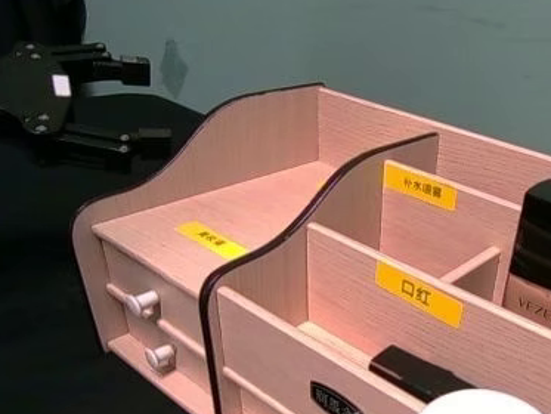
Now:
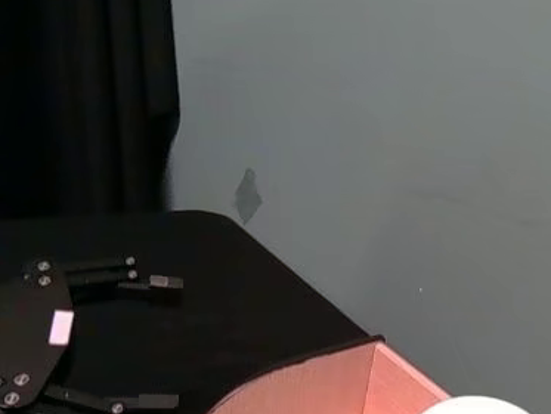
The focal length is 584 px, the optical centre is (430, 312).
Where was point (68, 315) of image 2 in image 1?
[64, 78]
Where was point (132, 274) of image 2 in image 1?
[104, 54]
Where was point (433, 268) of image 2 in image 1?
[356, 78]
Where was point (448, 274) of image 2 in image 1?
[370, 78]
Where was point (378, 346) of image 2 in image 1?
[321, 89]
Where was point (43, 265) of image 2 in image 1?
[30, 46]
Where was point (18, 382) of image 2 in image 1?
[42, 118]
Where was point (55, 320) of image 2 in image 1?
[54, 81]
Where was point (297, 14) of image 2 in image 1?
out of view
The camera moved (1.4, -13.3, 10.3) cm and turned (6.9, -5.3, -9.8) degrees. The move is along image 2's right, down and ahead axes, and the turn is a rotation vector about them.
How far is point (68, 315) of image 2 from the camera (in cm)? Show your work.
In image 1: (64, 78)
Lens distortion: small
With the camera's turn undone = (64, 78) rotated by (-6.9, 5.3, 9.8) degrees = (183, 116)
Shift in y = 116 - 315 = -199 px
Pixels from centre = 116 - 312 = -196 px
Depth = (focal length × move down - pixels from centre × move ahead) / shift = (584 × (-13.3) - (-196) × 10.3) / (-199) = (-7767.2 - (-2018.8)) / (-199) = -5748.4 / (-199) = 28.9 cm
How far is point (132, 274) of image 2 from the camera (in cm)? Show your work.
In image 1: (104, 54)
Lens distortion: small
With the camera's turn undone = (104, 54) rotated by (-6.9, 5.3, 9.8) degrees = (223, 100)
Shift in y = 100 - 274 = -174 px
Pixels from centre = 100 - 312 = -212 px
Depth = (focal length × move down - pixels from centre × move ahead) / shift = (584 × (-13.3) - (-212) × 10.3) / (-174) = (-7767.2 - (-2183.6)) / (-174) = -5583.6 / (-174) = 32.1 cm
